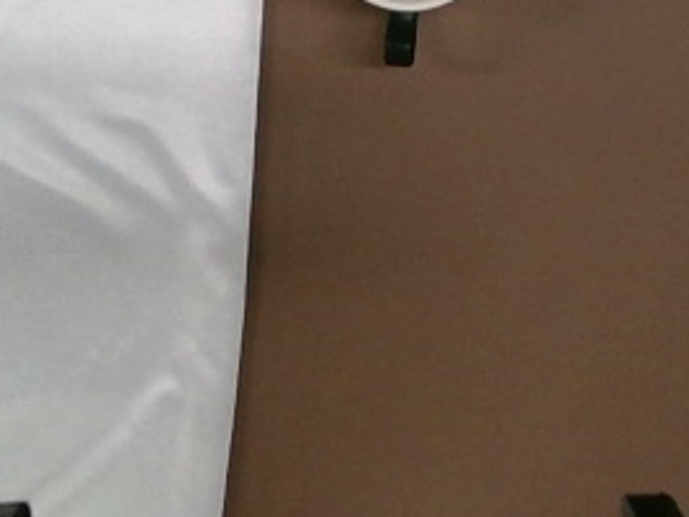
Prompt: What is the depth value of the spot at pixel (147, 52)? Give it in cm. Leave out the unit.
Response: 56.8

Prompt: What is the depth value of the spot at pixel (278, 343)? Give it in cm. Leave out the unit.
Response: 61.7

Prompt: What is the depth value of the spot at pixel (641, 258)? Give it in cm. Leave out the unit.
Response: 58.3

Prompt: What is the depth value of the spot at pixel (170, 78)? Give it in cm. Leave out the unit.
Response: 57.2

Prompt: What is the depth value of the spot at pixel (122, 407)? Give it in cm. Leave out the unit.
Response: 63.7

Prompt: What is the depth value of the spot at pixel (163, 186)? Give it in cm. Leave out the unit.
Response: 59.1

